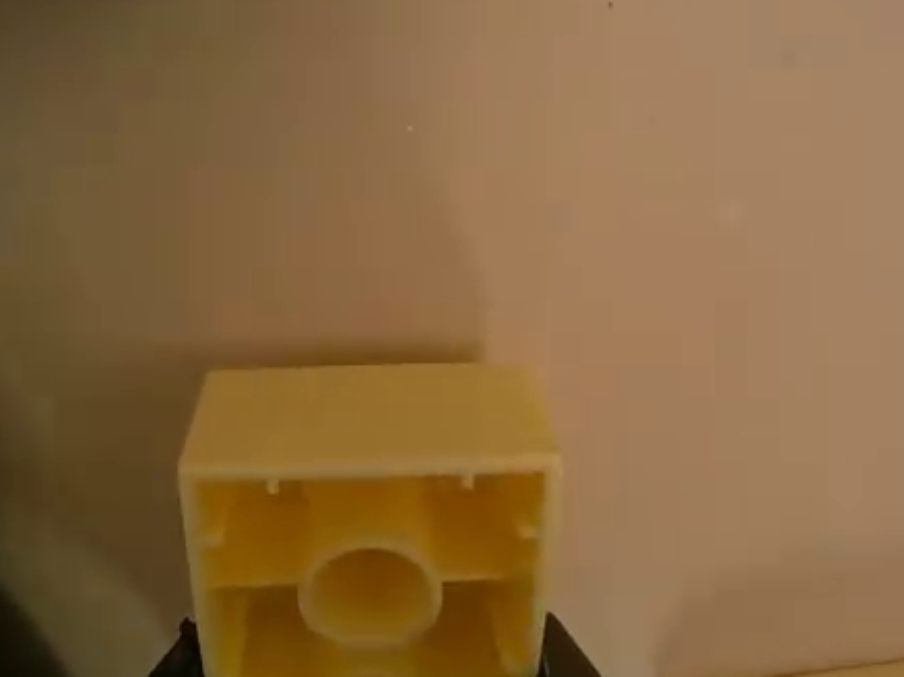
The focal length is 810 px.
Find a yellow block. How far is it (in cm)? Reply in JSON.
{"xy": [370, 415], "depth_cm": 7.7}
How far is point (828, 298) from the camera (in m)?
0.09
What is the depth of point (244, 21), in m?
0.08
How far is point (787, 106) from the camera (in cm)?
7.9
